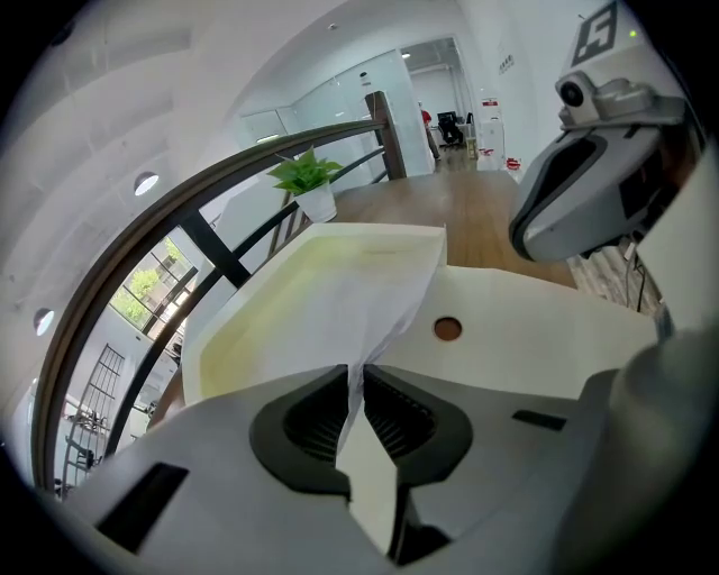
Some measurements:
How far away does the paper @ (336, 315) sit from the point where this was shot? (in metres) Maybe 0.204 m.
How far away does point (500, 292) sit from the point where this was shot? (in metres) Maybe 0.143 m.
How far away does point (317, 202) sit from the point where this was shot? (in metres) Maybe 0.408 m.
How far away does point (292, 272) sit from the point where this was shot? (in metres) Maybe 0.270 m.
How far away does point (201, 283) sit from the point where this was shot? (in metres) Maybe 0.346 m.
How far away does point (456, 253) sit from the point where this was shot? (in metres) Maybe 0.209 m.
